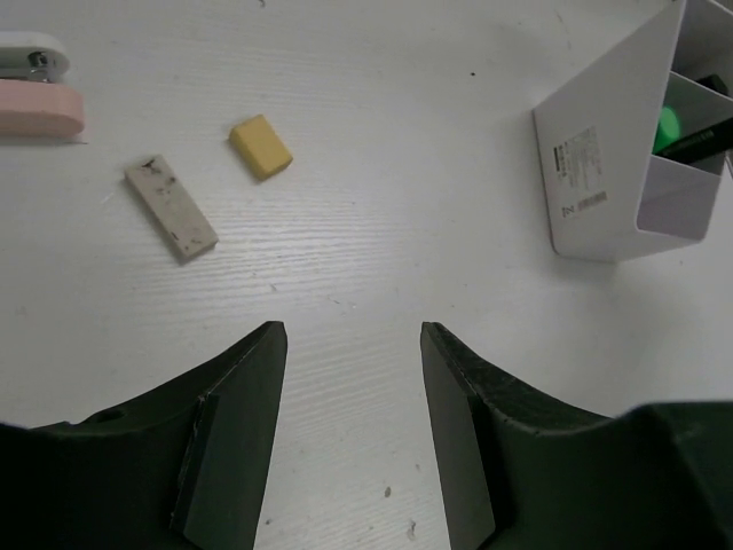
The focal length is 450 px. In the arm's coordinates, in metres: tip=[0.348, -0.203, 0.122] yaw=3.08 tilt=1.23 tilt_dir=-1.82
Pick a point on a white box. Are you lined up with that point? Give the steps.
White box: at (622, 203)
Going straight down, the gripper lands at: (267, 365)
Gap right in the picture ≈ 0.230 m
Gap up in the picture ≈ 0.115 m
Picture right, in the arm's axes = (cos(yaw), sin(yaw)) = (cos(3.08), sin(3.08)) = (-0.998, 0.062)
Picture up, in the arm's axes = (-sin(yaw), cos(yaw)) = (-0.062, -0.998)
Move = gap right · picture right + gap up · picture up = 0.230 · (-0.998, 0.062) + 0.115 · (-0.062, -0.998) = (-0.237, -0.101) m
Goal = tip + move = (0.348, -0.203) + (-0.237, -0.101) = (0.111, -0.304) m
Distance to move = √((-0.237)² + (-0.101)²) = 0.258 m
Lined up (within 0.02 m)? 0.258 ≥ 0.02, so no
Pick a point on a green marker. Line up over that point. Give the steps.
Green marker: at (670, 128)
Going straight down, the gripper lands at: (267, 365)
Gap right in the picture ≈ 0.240 m
Gap up in the picture ≈ 0.156 m
Picture right, in the arm's axes = (cos(yaw), sin(yaw)) = (cos(3.08), sin(3.08)) = (-0.998, 0.062)
Picture up, in the arm's axes = (-sin(yaw), cos(yaw)) = (-0.062, -0.998)
Move = gap right · picture right + gap up · picture up = 0.240 · (-0.998, 0.062) + 0.156 · (-0.062, -0.998) = (-0.249, -0.141) m
Goal = tip + move = (0.348, -0.203) + (-0.249, -0.141) = (0.099, -0.344) m
Distance to move = √((-0.249)² + (-0.141)²) = 0.286 m
Lined up to begin with (within 0.02 m)? 0.286 ≥ 0.02, so no
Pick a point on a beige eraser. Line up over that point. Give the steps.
Beige eraser: at (253, 138)
Going straight down, the gripper lands at: (267, 365)
Gap right in the picture ≈ -0.020 m
Gap up in the picture ≈ 0.126 m
Picture right, in the arm's axes = (cos(yaw), sin(yaw)) = (cos(3.08), sin(3.08)) = (-0.998, 0.062)
Picture up, in the arm's axes = (-sin(yaw), cos(yaw)) = (-0.062, -0.998)
Move = gap right · picture right + gap up · picture up = -0.020 · (-0.998, 0.062) + 0.126 · (-0.062, -0.998) = (0.012, -0.127) m
Goal = tip + move = (0.348, -0.203) + (0.012, -0.127) = (0.360, -0.330) m
Distance to move = √(0.012² + (-0.127)²) = 0.128 m
Lined up to begin with (within 0.02 m)? 0.128 ≥ 0.02, so no
